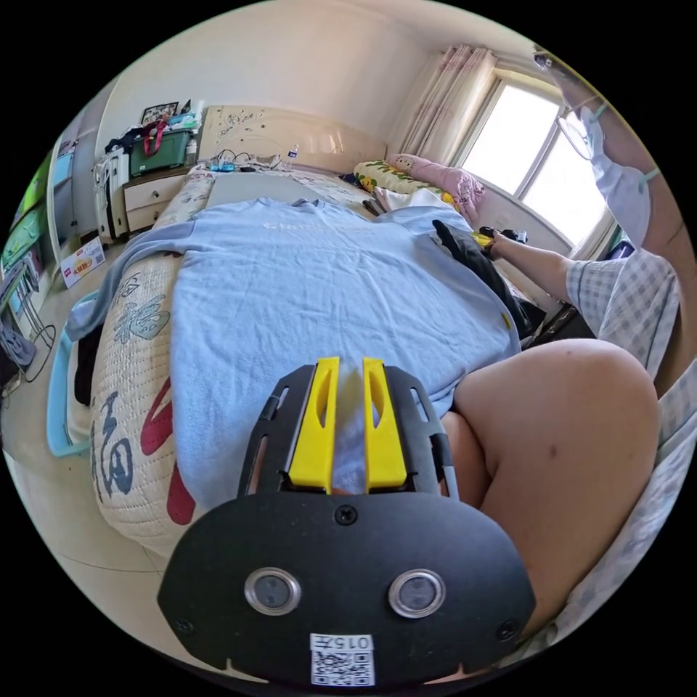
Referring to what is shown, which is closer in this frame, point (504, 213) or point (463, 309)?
point (463, 309)

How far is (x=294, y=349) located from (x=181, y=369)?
103 millimetres

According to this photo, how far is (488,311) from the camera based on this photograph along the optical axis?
15.93 inches

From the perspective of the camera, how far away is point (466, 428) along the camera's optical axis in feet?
0.585

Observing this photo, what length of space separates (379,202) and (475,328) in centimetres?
71.2

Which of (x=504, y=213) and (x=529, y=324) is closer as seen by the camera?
(x=529, y=324)

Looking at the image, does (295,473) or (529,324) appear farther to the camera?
(529,324)

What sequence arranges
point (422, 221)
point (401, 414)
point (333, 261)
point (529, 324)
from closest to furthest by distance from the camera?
1. point (401, 414)
2. point (333, 261)
3. point (529, 324)
4. point (422, 221)

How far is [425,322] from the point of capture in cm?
29.5

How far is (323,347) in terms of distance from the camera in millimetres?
203

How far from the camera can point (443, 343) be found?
0.274 metres

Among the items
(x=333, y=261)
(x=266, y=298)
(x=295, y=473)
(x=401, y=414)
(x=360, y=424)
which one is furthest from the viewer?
(x=333, y=261)

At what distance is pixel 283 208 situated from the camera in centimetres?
45.5

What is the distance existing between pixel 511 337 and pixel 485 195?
1726mm

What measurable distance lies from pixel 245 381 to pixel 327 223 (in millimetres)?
465

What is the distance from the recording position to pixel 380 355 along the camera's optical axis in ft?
0.719

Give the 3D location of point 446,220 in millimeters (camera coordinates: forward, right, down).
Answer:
(639, 362, -525)

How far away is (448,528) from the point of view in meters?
0.040

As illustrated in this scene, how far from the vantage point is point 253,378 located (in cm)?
15.6

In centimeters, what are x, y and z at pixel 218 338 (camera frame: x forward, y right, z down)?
(16.5, -12.5, -1.6)

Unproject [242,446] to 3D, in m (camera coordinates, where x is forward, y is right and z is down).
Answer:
(0.121, -0.076, 0.063)

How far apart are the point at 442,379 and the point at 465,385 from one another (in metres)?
0.030

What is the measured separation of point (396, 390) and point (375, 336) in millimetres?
147
